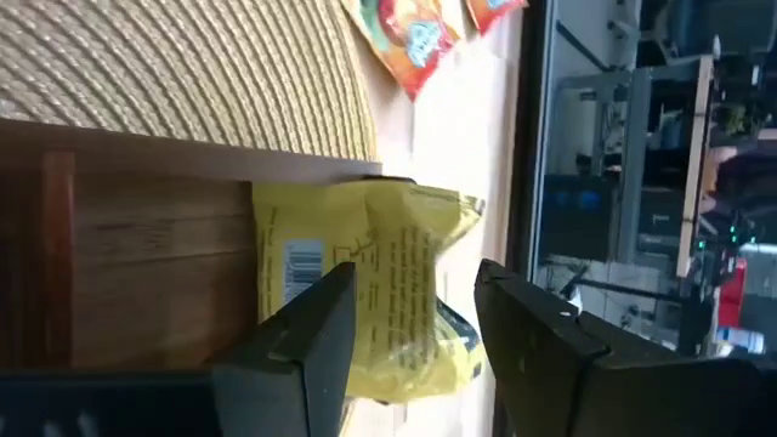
| finger alignment to the yellow sachet at pixel (x=378, y=291) (cm) | 1.3 left, 0.5 down |
| the yellow sachet at pixel (x=378, y=291) distance to camera (cm) | 11.4 |
